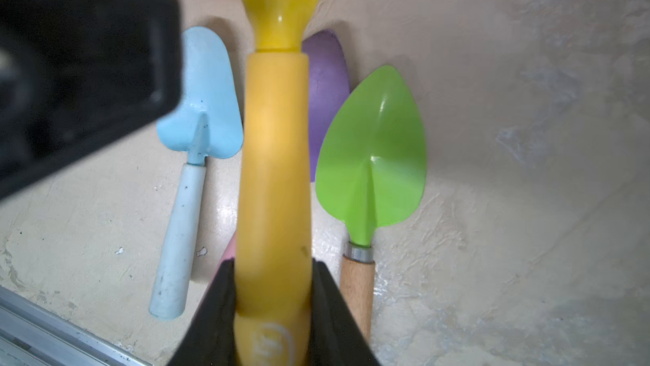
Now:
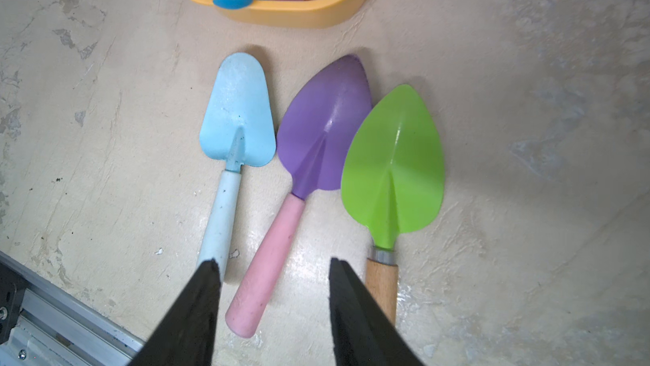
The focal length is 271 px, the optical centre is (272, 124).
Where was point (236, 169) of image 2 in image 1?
[200, 162]
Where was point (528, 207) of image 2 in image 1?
[510, 197]
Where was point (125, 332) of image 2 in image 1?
[89, 334]
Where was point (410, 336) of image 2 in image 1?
[386, 329]
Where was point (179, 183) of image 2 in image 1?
[137, 176]
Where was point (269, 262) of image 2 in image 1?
hidden
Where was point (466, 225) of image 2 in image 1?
[447, 217]
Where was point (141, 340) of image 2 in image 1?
[108, 342]
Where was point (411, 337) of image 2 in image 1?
[386, 330]
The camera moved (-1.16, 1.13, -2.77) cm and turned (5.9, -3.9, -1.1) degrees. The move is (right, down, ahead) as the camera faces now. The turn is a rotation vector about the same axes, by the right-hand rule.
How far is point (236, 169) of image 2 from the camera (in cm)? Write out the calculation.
Match in image 1: (200, 162)
Lens distortion: small
With the camera's turn undone = (200, 162) rotated by (-5.9, 3.9, 1.1) degrees = (217, 189)
Shift in y = 189 − 169 = 20 px
Pixels from centre = 189 − 124 = 65 px
Depth = (focal length × move down − pixels from centre × move ahead) ÷ shift = (271 × 1.13 − 65 × (-2.77)) ÷ 20 = (306.23 − (-180.05)) ÷ 20 = 486.28 ÷ 20 = 24.3 cm
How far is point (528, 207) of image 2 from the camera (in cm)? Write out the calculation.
Match in image 1: (510, 197)
Lens distortion: small
With the camera's turn undone = (510, 197) rotated by (-5.9, 3.9, 1.1) degrees = (553, 239)
Shift in y = 239 − 207 = 32 px
Pixels from centre = 239 − 124 = 115 px
Depth = (focal length × move down − pixels from centre × move ahead) ÷ shift = (271 × 1.13 − 115 × (-2.77)) ÷ 32 = (306.23 − (-318.55)) ÷ 32 = 624.78 ÷ 32 = 19.5 cm
